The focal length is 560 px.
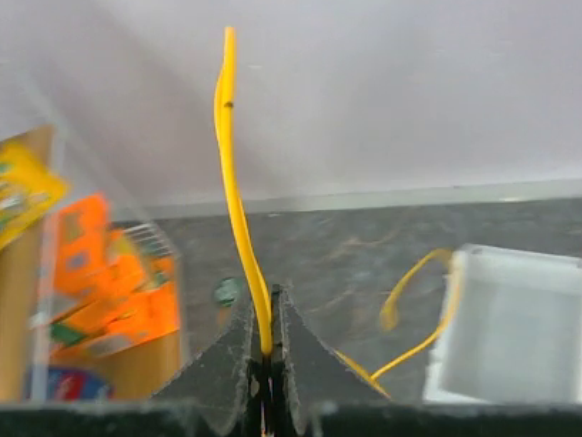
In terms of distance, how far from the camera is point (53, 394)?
1.768 feet

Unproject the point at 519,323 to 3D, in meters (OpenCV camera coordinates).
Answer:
(0.220, 0.101, 0.539)

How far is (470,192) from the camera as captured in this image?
649mm

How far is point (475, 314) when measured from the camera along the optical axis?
0.554 meters

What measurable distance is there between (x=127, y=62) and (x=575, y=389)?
0.503 meters

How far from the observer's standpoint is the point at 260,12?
1.650ft

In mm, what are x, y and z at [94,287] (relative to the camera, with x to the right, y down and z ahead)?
(-196, 69, 548)

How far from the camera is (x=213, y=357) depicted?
9.7 centimetres

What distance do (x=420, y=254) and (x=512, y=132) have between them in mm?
159

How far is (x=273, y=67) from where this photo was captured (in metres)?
0.554

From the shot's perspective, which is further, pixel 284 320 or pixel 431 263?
pixel 431 263

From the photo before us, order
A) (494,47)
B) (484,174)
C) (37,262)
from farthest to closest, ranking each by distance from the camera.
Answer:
(484,174)
(494,47)
(37,262)

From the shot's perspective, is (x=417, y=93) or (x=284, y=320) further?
(x=417, y=93)

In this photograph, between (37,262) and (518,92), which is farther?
(518,92)

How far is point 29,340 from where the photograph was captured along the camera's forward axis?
1.234 ft

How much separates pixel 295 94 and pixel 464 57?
0.166 meters

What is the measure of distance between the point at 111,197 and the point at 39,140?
0.291m

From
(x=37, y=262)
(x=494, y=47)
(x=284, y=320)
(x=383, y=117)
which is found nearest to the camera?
(x=284, y=320)

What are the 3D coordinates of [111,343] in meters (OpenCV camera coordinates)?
(-0.199, 0.139, 0.609)

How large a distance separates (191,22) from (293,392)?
49.5cm

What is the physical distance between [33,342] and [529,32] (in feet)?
1.538

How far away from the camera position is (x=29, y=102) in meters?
0.617

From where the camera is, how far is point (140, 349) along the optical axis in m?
0.620
